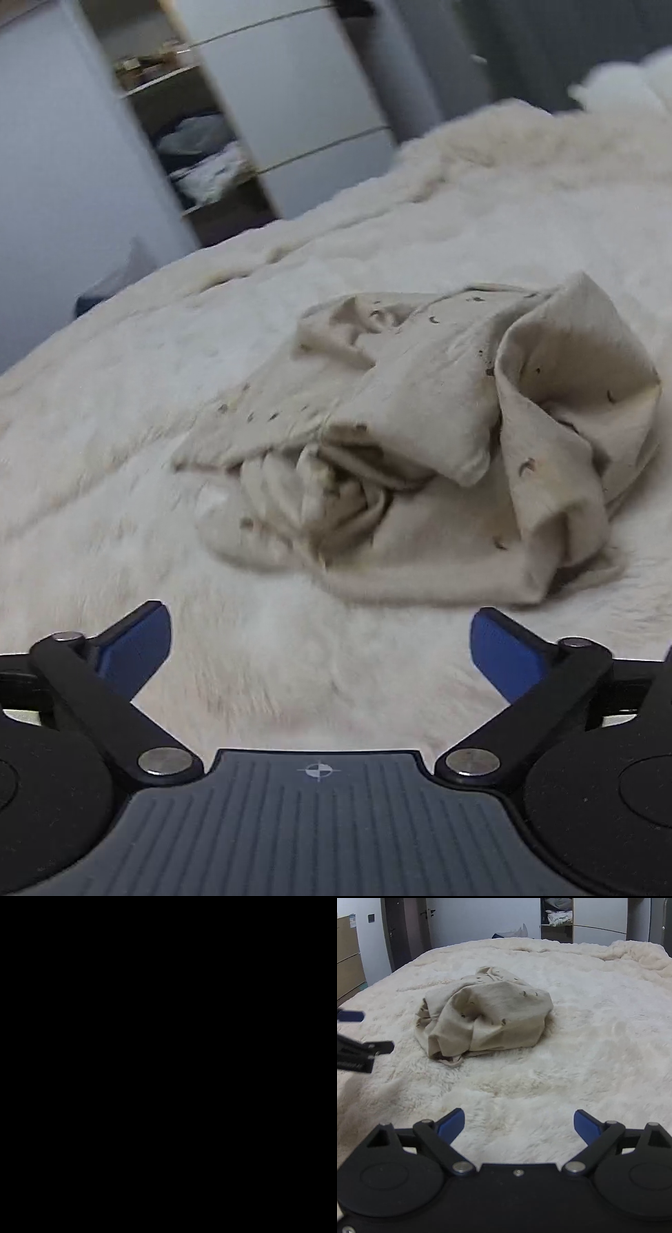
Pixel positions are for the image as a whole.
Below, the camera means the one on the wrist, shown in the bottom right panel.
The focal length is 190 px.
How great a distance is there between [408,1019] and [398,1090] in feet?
0.774

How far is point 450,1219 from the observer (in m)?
0.035

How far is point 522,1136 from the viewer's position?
0.629 feet

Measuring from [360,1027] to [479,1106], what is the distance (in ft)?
1.552

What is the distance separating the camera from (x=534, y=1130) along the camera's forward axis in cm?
19.6

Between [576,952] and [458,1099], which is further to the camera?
[576,952]

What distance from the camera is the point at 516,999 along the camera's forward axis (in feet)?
0.904

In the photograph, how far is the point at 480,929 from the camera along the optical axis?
2185 millimetres

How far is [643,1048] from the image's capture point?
0.259 metres

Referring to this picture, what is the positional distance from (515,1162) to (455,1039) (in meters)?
0.189

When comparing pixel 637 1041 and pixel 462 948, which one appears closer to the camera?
pixel 637 1041

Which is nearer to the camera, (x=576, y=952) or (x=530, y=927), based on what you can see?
(x=576, y=952)

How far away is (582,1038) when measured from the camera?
303 millimetres

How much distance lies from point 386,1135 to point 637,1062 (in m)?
0.309

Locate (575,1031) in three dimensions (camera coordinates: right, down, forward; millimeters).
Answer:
(126, -61, 323)

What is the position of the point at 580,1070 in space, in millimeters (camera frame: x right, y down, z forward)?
(104, 7, 250)

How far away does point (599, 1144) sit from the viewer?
0.215 feet
